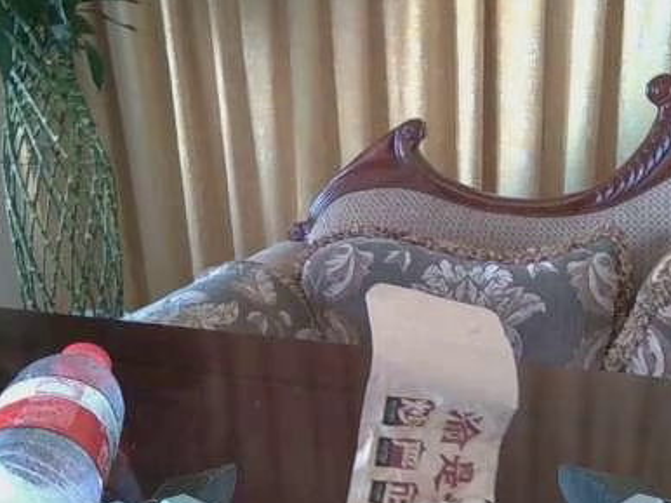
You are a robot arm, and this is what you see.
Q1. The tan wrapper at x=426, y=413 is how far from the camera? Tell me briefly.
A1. The tan wrapper at x=426, y=413 is at a depth of 28 cm.

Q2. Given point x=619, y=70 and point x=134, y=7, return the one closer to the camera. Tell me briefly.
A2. Looking at point x=619, y=70 and point x=134, y=7, what sits nearer the lens is point x=619, y=70.

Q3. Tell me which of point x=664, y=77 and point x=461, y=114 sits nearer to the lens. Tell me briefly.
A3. Out of point x=664, y=77 and point x=461, y=114, closest to the camera is point x=664, y=77.

